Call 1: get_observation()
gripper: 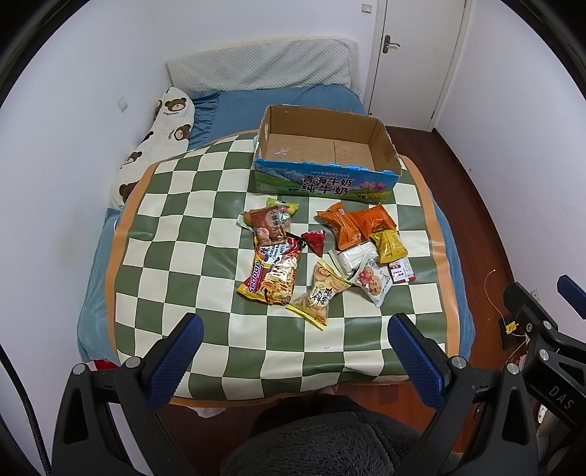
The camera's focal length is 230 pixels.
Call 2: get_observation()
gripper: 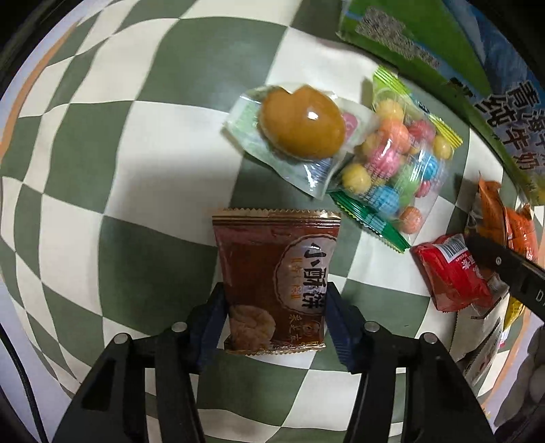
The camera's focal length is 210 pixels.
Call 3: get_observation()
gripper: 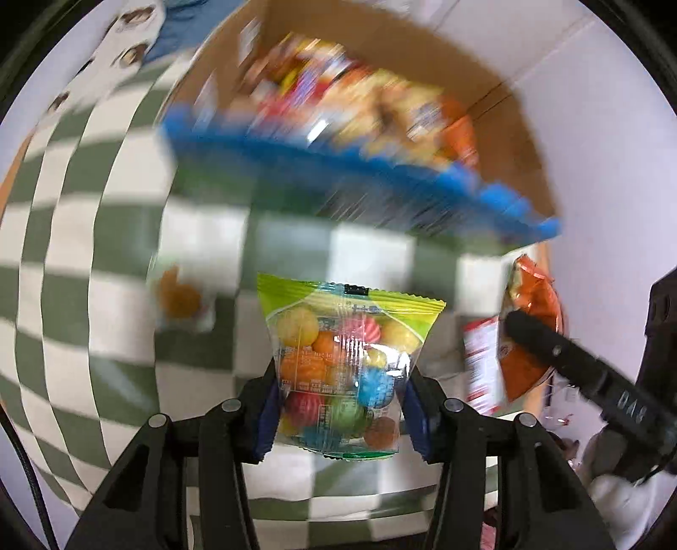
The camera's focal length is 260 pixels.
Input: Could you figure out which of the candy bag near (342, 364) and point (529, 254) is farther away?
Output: point (529, 254)
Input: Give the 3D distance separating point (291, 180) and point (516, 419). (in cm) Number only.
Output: 16.5
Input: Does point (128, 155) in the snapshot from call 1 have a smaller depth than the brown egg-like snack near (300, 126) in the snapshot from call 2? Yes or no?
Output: no
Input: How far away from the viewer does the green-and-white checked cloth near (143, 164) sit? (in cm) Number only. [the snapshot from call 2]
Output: 10.2
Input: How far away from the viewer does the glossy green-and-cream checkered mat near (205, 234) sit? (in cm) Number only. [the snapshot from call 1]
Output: 45.3
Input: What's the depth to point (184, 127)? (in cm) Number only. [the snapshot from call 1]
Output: 121.0
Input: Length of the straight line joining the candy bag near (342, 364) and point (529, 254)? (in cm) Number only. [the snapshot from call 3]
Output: 33.3
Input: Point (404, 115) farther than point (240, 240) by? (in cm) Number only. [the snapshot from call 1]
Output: 134.9
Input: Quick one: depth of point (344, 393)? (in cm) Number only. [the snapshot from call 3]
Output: 9.2
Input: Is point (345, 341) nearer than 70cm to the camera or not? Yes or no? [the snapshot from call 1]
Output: yes
